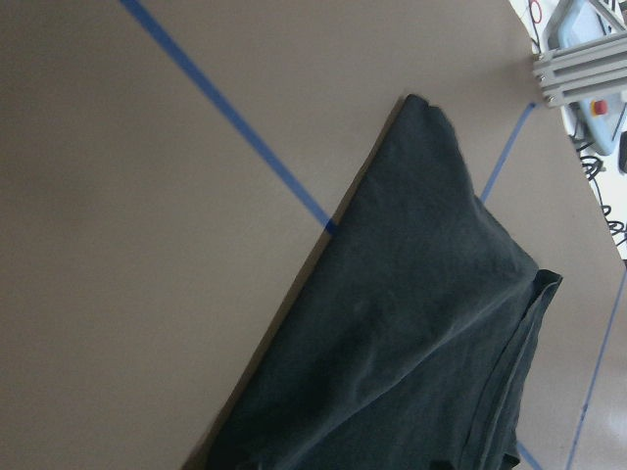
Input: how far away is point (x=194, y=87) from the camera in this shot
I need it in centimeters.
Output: 27.6cm
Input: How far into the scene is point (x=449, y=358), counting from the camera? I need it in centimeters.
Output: 42.8cm
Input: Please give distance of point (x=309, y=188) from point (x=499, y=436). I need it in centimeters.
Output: 34.9cm
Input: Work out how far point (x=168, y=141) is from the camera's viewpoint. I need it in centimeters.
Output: 26.8cm
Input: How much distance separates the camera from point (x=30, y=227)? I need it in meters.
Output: 0.228m
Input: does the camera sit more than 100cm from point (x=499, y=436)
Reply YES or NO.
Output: NO
